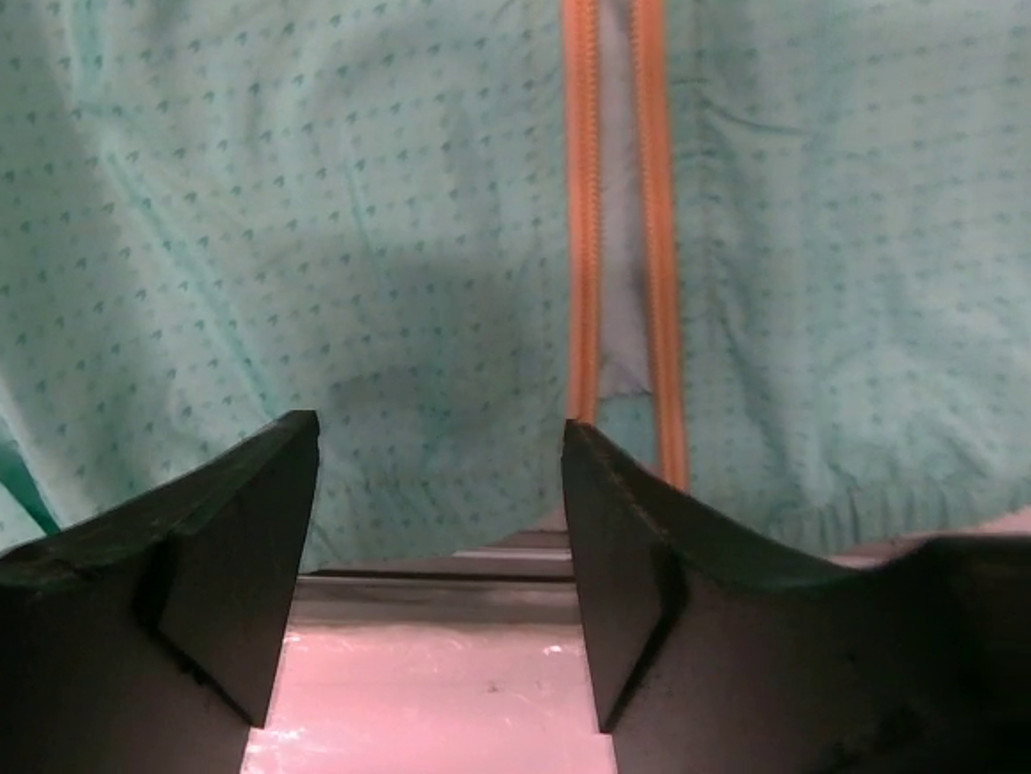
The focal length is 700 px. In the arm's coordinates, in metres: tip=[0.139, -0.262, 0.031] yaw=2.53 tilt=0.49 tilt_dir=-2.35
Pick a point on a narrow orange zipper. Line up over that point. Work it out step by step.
Narrow orange zipper: pixel (666, 364)
Going straight down, the gripper lands at: (431, 390)
Error right in the image ~ 0.056 m
Error up in the image ~ 0.005 m
Image right, in the arm's axes = (cos(yaw), sin(yaw)) = (cos(2.53), sin(2.53)) = (-0.819, 0.574)
Image up, in the arm's axes = (-sin(yaw), cos(yaw)) = (-0.574, -0.819)
Move = error right * image right + error up * image up = 0.056 * (-0.819, 0.574) + 0.005 * (-0.574, -0.819) = (-0.049, 0.028) m
Goal = tip + move = (0.139, -0.262) + (-0.049, 0.028) = (0.090, -0.234) m
Length of the move = sqrt((-0.049)**2 + 0.028**2) = 0.056 m
Already lined up (within 0.02 m)? 0.056 >= 0.02, so no
